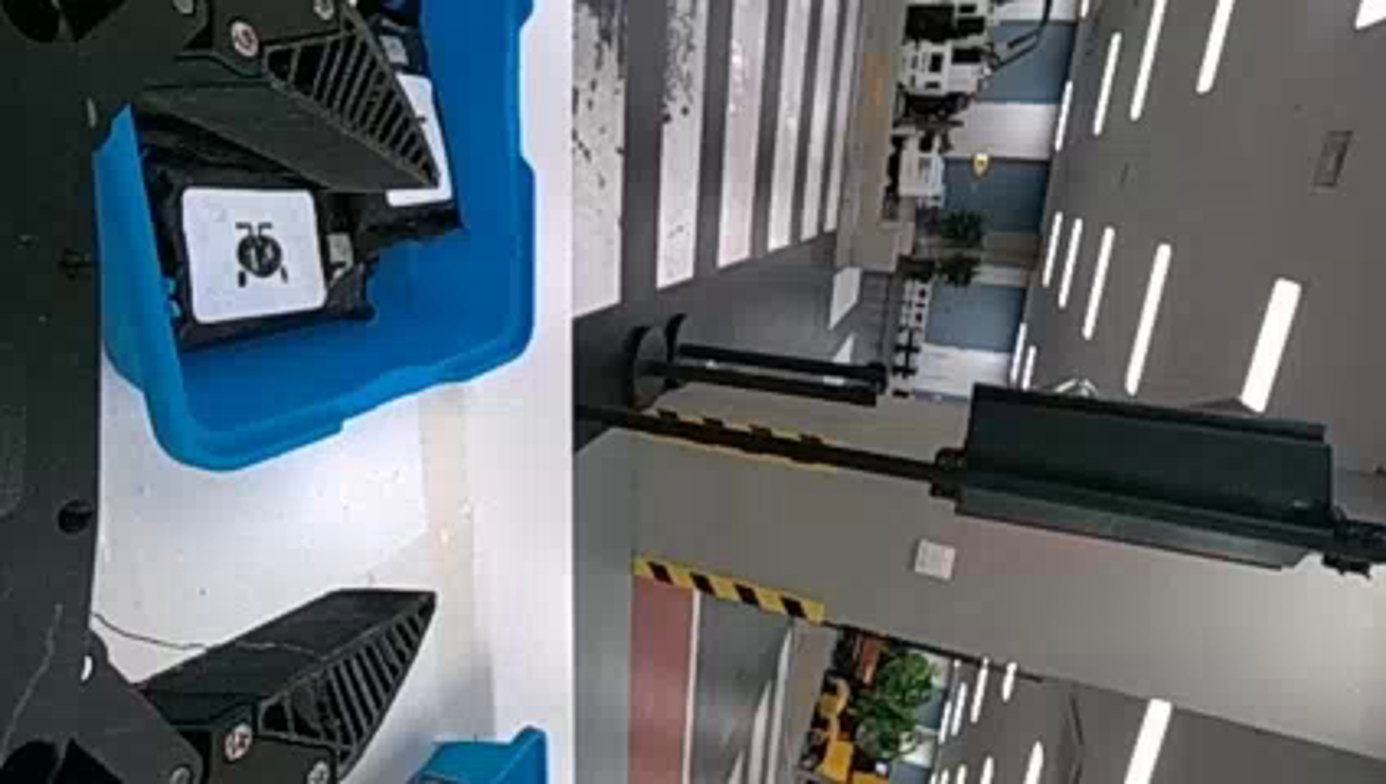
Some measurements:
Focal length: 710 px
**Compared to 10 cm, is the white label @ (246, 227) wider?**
nope

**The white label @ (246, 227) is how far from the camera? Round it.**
Approximately 31 cm.

